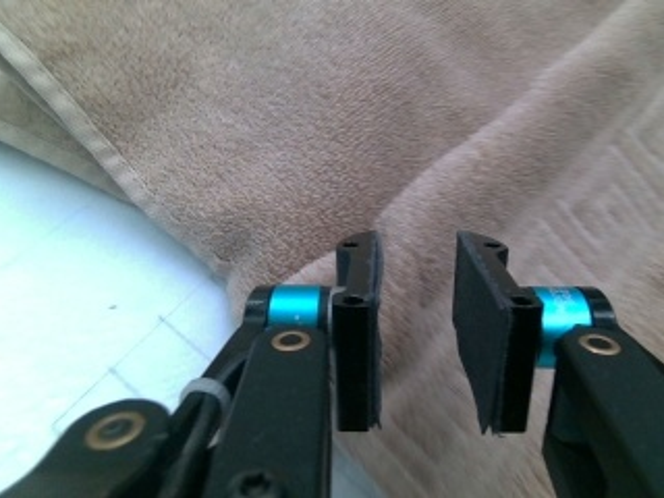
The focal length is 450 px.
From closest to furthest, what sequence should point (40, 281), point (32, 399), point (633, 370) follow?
point (633, 370)
point (32, 399)
point (40, 281)

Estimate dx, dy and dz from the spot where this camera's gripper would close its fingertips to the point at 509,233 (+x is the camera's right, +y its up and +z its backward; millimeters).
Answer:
(42, 13, -41)

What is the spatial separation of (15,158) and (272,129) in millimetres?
106

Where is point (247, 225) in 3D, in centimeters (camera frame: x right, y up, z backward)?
(-2.4, 0.7, -13.6)

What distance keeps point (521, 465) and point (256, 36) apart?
17.2cm

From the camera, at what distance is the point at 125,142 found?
6.11 inches

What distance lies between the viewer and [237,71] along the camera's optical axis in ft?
0.567

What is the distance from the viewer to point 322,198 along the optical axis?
14.6cm

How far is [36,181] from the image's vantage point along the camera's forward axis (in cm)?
18.1

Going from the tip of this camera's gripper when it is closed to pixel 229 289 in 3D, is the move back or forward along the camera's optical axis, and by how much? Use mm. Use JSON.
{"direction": "forward", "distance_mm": 30}

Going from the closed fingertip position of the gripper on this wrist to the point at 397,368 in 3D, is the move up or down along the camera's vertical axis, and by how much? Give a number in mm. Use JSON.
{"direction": "down", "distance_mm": 24}

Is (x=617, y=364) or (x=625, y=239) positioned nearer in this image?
(x=617, y=364)

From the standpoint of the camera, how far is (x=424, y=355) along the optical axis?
0.398 feet

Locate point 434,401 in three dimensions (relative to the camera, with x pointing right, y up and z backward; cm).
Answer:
(2.6, -3.8, -11.1)

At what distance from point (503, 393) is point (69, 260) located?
149 millimetres

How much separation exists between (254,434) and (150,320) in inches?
4.26

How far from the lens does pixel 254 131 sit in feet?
0.530

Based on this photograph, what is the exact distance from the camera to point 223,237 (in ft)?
0.446

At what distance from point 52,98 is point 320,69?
3.56 inches

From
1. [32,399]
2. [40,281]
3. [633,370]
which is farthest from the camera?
[40,281]

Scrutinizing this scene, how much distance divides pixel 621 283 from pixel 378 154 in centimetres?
9.6

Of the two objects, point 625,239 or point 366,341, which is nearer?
point 366,341

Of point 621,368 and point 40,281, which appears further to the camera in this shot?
point 40,281

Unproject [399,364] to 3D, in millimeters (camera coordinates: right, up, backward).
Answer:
(18, -30, -118)

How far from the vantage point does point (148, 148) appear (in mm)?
155

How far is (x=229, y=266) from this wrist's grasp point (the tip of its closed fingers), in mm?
57

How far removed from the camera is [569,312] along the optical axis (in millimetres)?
74
